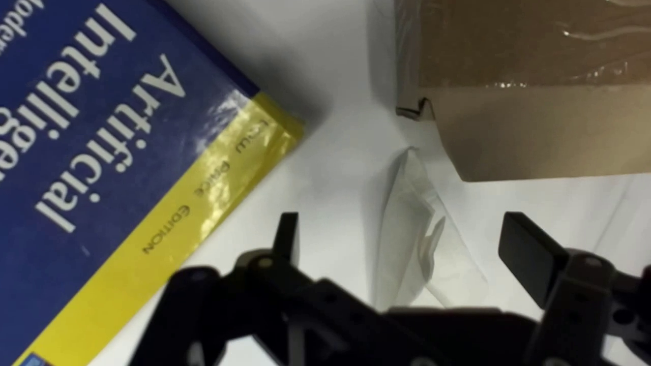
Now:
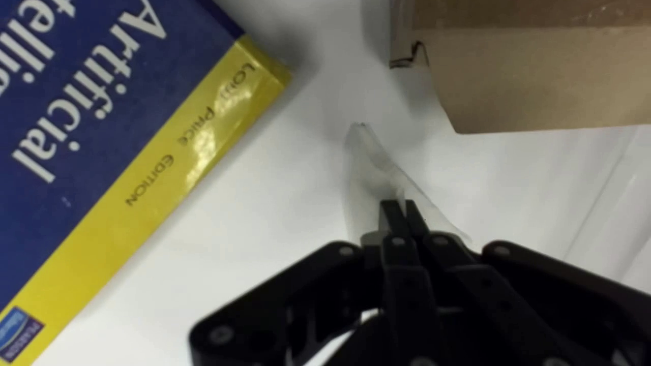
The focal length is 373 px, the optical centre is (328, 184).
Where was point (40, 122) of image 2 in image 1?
[63, 175]
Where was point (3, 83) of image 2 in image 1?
[29, 140]
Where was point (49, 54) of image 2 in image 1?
[73, 112]
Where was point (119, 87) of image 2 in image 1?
[139, 142]
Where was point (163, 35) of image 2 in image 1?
[182, 94]
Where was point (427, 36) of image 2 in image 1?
[434, 93]
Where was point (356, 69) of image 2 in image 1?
[363, 114]
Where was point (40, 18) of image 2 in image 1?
[67, 80]
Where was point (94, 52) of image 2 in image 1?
[117, 110]
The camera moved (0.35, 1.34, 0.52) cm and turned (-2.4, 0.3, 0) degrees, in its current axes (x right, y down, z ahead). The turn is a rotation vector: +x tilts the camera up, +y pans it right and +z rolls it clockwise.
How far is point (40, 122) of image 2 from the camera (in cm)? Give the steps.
Same point in image 1: (63, 175)
Lens distortion: small
Without the rotation = (63, 175) rotated by (2.4, -0.3, 0) degrees = (60, 159)
Shift in y = 159 - 122 = 37 px
Pixels from centre = 159 - 184 = -25 px
Depth = (focal length * move down - pixels from centre * move ahead) / shift = (373 * 1.34 - (-25) * 0.52) / 37 = (499.82 - (-13)) / 37 = 512.82 / 37 = 13.9 cm
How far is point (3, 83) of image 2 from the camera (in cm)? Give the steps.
Same point in image 1: (29, 140)
Lens distortion: small
Without the rotation = (29, 140) rotated by (2.4, -0.3, 0) degrees = (24, 124)
Shift in y = 124 - 83 = 41 px
Pixels from centre = 124 - 184 = -60 px
Depth = (focal length * move down - pixels from centre * move ahead) / shift = (373 * 1.34 - (-60) * 0.52) / 41 = (499.82 - (-31.2)) / 41 = 531.02 / 41 = 13.0 cm
